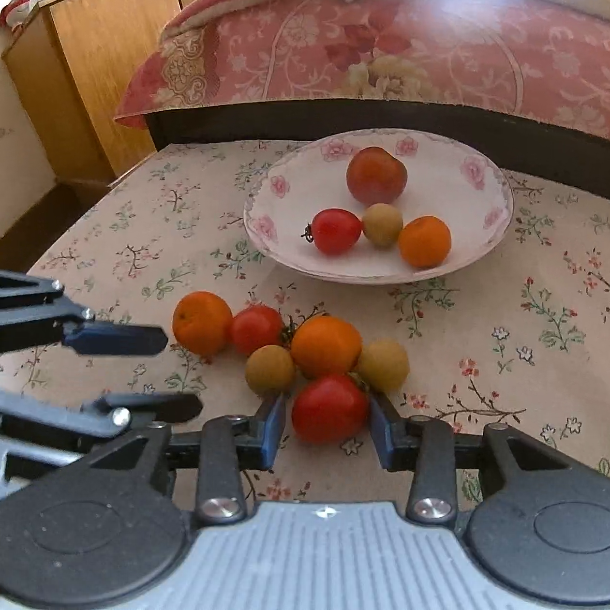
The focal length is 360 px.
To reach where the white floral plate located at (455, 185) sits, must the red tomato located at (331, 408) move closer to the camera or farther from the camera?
Farther.
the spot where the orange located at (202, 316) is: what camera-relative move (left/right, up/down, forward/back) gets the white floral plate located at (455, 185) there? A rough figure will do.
17 cm to the left, 10 cm down, 6 cm back.
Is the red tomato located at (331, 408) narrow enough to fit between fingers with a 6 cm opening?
Yes.
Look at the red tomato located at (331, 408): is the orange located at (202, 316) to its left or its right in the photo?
Left.
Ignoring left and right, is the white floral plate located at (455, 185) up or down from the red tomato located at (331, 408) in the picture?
Up.
